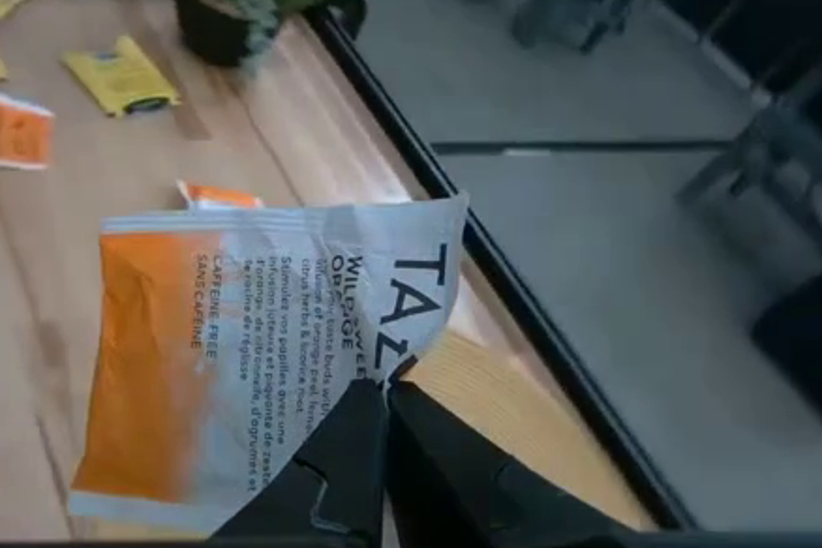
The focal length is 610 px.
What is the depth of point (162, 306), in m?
0.13
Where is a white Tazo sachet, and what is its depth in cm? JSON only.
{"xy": [274, 303], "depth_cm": 12.2}
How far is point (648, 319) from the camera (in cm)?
213.8
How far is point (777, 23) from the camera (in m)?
3.82
